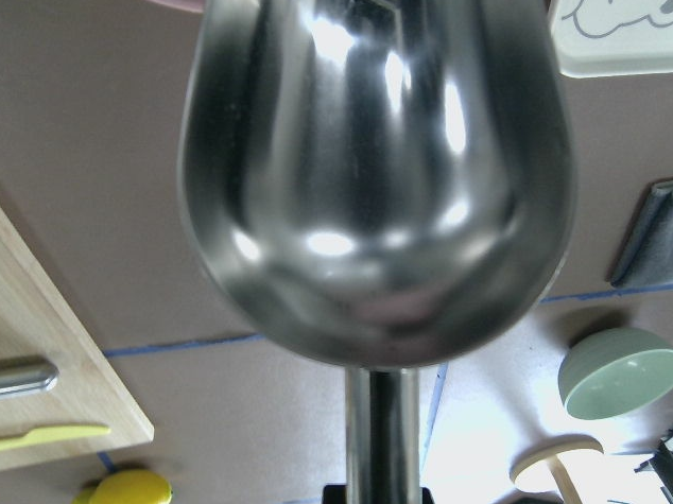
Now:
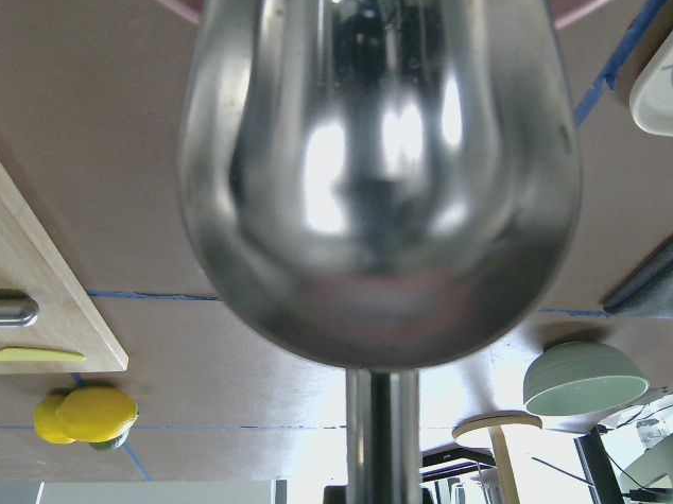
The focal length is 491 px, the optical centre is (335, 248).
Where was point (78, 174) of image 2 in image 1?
[78, 221]
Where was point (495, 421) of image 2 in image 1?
[550, 452]
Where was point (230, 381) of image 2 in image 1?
[261, 442]
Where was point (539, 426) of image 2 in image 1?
[600, 449]
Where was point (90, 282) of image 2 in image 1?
[105, 341]
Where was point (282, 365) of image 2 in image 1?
[308, 413]
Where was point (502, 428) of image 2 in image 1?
[560, 457]
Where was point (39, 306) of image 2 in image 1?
[59, 370]
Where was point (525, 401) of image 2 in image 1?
[564, 405]
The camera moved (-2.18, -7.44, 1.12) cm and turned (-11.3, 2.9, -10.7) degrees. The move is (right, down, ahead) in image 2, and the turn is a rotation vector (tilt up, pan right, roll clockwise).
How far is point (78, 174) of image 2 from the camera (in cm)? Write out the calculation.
Same point in image 1: (78, 221)
Lens distortion: small
Without the rotation = (78, 221) rotated by (11.3, -2.9, 10.7) degrees = (54, 66)
Shift in y = 66 − 174 = -108 px
Pixels from centre = 66 − 248 = -182 px
Depth = (focal length × move down − pixels from centre × move ahead) / shift = (491 × (-7.44) − (-182) × 1.12) / (-108) = (-3653.04 − (-203.84)) / (-108) = -3449.2 / (-108) = 31.9 cm
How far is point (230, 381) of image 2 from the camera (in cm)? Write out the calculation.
Same point in image 1: (261, 442)
Lens distortion: small
Without the rotation = (261, 442) rotated by (11.3, -2.9, 10.7) degrees = (215, 320)
Shift in y = 320 − 381 = -61 px
Pixels from centre = 320 − 248 = 72 px
Depth = (focal length × move down − pixels from centre × move ahead) / shift = (491 × (-7.44) − 72 × 1.12) / (-61) = (-3653.04 − 80.64) / (-61) = -3733.68 / (-61) = 61.2 cm
